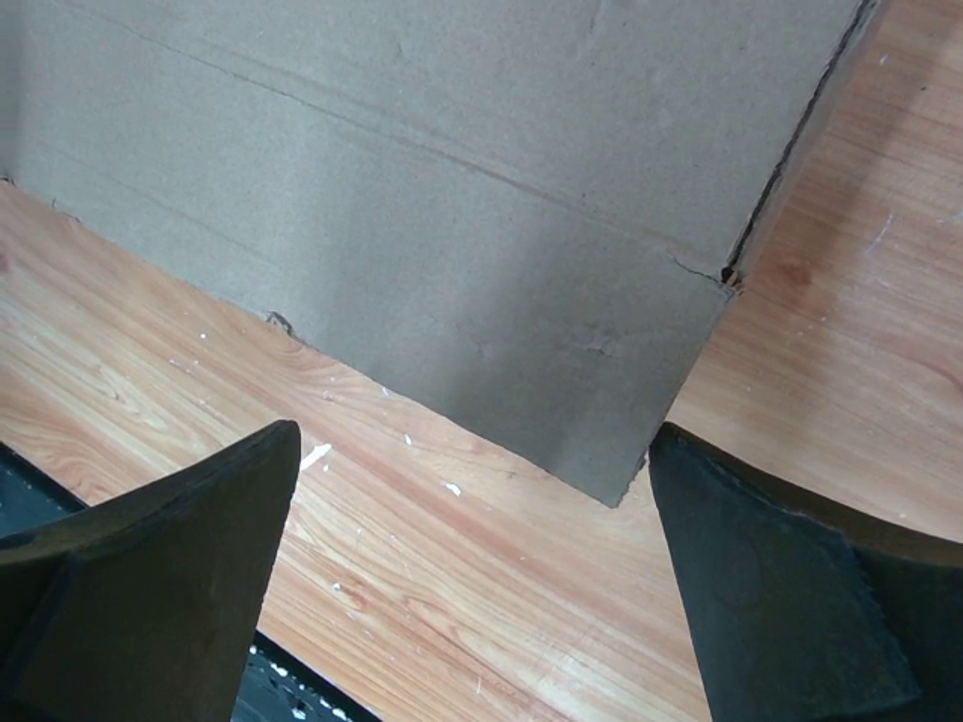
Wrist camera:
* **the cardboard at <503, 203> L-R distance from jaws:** right: 1.2 cm
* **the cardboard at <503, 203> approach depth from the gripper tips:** 2.8 cm
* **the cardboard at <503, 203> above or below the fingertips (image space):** above
